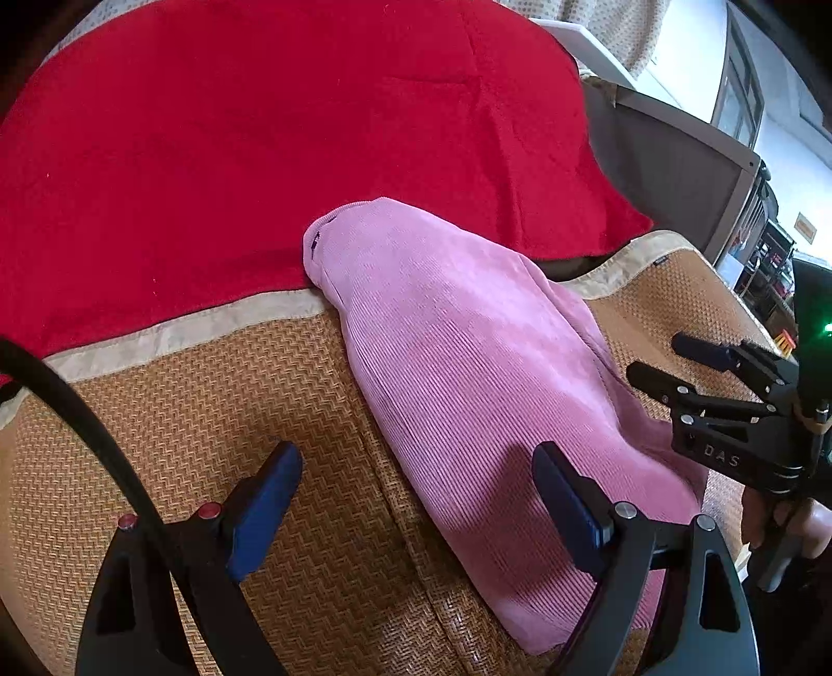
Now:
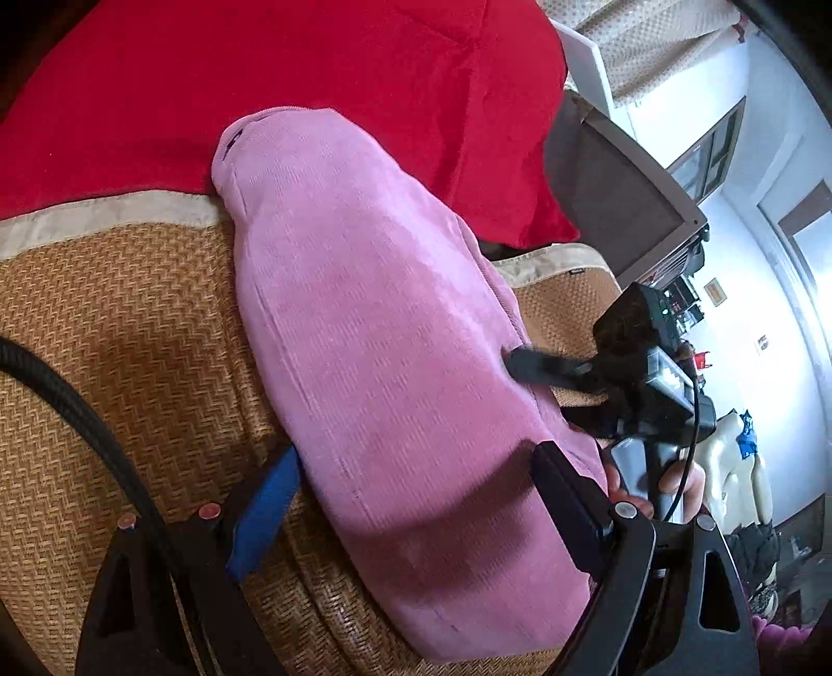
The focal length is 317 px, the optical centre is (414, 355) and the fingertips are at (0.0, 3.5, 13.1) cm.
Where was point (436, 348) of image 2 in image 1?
[499, 379]
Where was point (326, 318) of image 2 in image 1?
[415, 374]
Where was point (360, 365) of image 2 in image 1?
[444, 403]
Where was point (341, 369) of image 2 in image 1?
[431, 408]
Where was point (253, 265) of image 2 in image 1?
[356, 344]
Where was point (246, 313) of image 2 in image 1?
[360, 380]
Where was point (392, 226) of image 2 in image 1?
[452, 292]
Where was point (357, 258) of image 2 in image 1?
[429, 325]
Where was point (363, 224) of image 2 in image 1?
[427, 297]
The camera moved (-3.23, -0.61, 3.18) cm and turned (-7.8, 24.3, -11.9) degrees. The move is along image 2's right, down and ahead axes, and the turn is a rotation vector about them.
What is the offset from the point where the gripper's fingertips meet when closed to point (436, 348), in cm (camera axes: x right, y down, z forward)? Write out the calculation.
Same point in image 1: (499, 379)
Lens distortion: small
With the camera's turn undone = (499, 379) rotated by (7.8, -24.3, 11.9) degrees = (361, 338)
Parallax in x = 361 − 436 = -75 px
Pixels from centre = 361 − 414 = -53 px
Depth = (focal length × move right − pixels from centre × move ahead) / parallax = (317 × (-3.23) − (-53) × 3.18) / (-75) = (-1023.91 − (-168.54)) / (-75) = -855.37 / (-75) = 11.4 cm
Right of the camera = (x − centre x) × depth / focal length = (436 − 414) × 11.4 / 317 = 0.8 cm
Down from the camera = (y − centre y) × depth / focal length = (348 − 355) × 11.4 / 317 = -0.3 cm
From the fingertips = (right, down, depth) − fingertips = (0.8, -0.3, 11.4) − (0.0, 3.5, 13.1) = (0.8, -3.8, -1.7) cm
Between the fingers? no
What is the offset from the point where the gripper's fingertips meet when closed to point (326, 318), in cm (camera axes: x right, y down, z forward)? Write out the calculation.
Same point in image 1: (415, 374)
Lens distortion: small
With the camera's turn undone = (415, 374) rotated by (7.8, -24.3, 11.9) degrees = (273, 315)
Parallax in x = 273 − 326 = -53 px
Pixels from centre = 273 − 414 = -141 px
Depth = (focal length × move right − pixels from centre × move ahead) / parallax = (317 × (-3.23) − (-141) × 3.18) / (-53) = (-1023.91 − (-448.38)) / (-53) = -575.53 / (-53) = 10.9 cm
Right of the camera = (x − centre x) × depth / focal length = (326 − 414) × 10.9 / 317 = -3.0 cm
Down from the camera = (y − centre y) × depth / focal length = (318 − 355) × 10.9 / 317 = -1.3 cm
From the fingertips = (right, down, depth) − fingertips = (-3.0, -1.3, 10.9) − (0.0, 3.5, 13.1) = (-3.0, -4.8, -2.2) cm
Between the fingers? no
